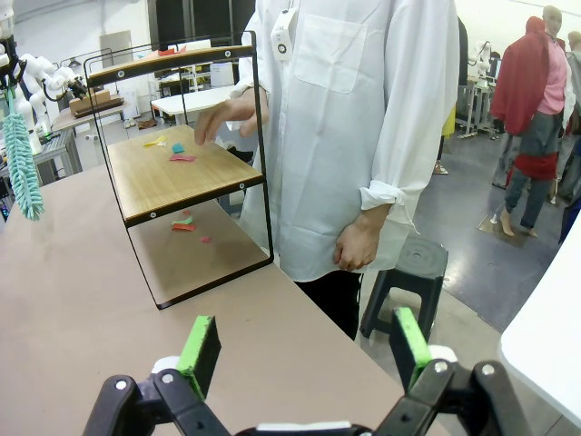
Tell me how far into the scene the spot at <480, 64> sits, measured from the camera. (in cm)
353.1 centimetres.
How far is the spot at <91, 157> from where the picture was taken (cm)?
331.2 centimetres.
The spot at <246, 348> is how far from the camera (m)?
0.410 metres.
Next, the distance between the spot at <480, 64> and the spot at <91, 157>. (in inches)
201.9 inches.
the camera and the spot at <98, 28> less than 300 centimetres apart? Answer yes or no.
No.
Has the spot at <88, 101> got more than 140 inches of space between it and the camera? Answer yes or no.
No.
